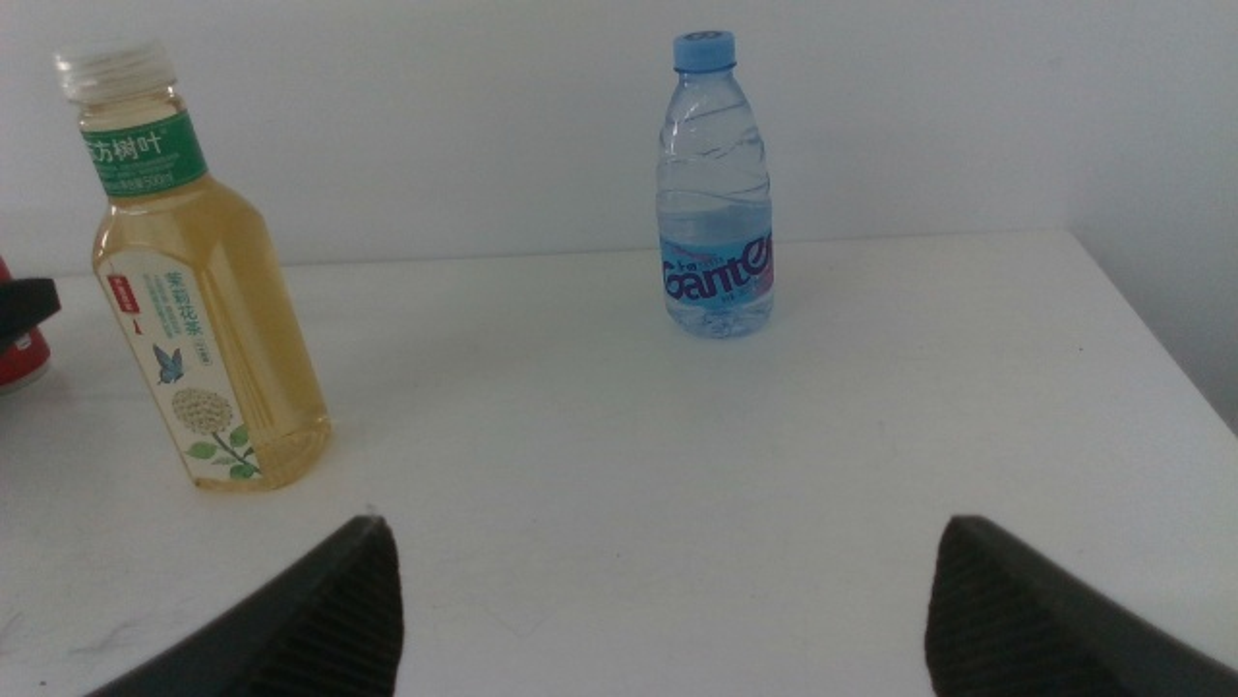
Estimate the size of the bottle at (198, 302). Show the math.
True size ≈ 20.3 cm
Opposite edges: (112, 44), (260, 488)
Size in the image = √((260 − 112)² + (488 − 44)²) = 468 px
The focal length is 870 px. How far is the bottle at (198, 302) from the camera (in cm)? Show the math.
Depth = focal length × true size ÷ size in the image = 870 × 20.3 ÷ 468 = 37.7 cm
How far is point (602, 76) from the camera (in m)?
0.587
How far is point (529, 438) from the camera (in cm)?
44.0
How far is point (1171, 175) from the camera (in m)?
0.575
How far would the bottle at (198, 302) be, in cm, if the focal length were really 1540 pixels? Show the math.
Depth = focal length × true size ÷ size in the image = 1540 × 20.3 ÷ 468 = 66.8 cm
